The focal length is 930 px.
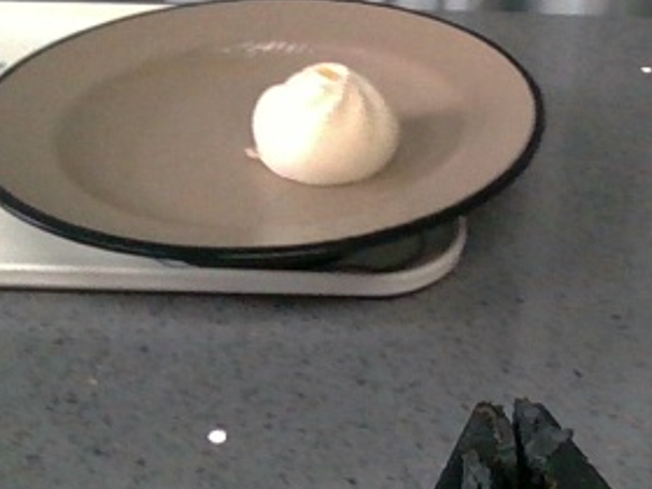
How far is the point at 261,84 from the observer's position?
461 mm

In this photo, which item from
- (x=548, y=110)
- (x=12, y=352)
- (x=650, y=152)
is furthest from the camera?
(x=548, y=110)

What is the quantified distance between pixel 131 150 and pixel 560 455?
34.0 cm

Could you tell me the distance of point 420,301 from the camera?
352mm

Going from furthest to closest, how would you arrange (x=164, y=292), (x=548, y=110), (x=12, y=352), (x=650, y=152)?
(x=548, y=110) → (x=650, y=152) → (x=164, y=292) → (x=12, y=352)

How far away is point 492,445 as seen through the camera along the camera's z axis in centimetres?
8.8

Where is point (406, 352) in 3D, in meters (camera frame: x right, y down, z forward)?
(0.029, 0.038, 0.328)

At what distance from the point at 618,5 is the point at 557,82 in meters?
0.140

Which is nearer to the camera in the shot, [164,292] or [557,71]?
[164,292]

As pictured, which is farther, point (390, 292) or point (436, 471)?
point (390, 292)

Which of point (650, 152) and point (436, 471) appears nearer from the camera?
point (436, 471)

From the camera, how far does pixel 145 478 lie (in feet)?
0.933

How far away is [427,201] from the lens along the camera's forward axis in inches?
12.82

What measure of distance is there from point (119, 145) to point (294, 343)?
5.20 inches

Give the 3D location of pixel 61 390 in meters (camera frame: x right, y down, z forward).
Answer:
(-0.087, 0.048, 0.318)

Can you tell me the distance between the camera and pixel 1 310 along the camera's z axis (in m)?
0.356

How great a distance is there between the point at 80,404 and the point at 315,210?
0.110 metres

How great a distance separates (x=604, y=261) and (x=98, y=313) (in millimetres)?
199

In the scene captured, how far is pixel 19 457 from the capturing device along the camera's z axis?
0.293m

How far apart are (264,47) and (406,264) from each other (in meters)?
0.179

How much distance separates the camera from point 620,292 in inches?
13.96

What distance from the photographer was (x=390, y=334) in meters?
0.337

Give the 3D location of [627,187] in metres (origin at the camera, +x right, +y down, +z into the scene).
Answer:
(0.141, -0.027, 0.422)
